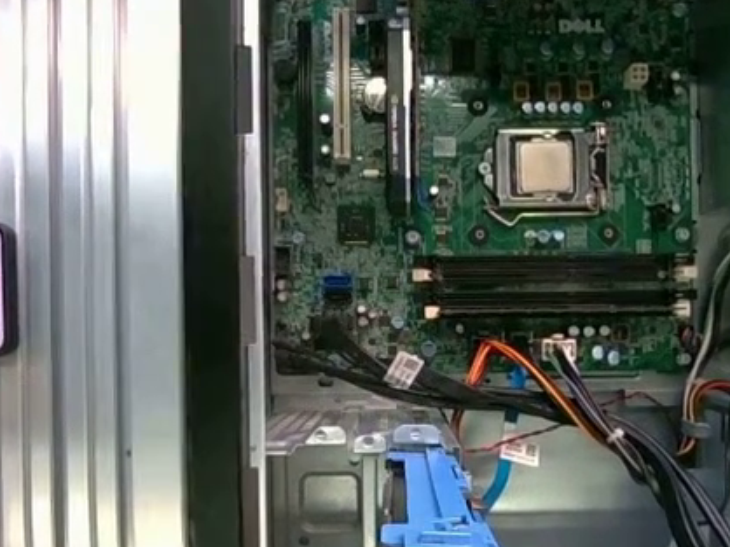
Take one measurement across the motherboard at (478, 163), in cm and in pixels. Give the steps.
True size ≈ 24.4 cm
Edges: (272, 161), (692, 166)
Size in pixels = √((692 - 272)² + (166 - 161)²) = 420 px
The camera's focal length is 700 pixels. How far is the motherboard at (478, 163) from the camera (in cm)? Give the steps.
Depth = focal length × true size / size in pixels = 700 × 24.4 / 420 = 40.7 cm
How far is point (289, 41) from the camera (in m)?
0.397
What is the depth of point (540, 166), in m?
0.394
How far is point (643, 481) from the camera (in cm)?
35.1
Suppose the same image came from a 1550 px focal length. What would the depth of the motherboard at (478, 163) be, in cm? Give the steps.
Depth = focal length × true size / size in pixels = 1550 × 24.4 / 420 = 90.0 cm
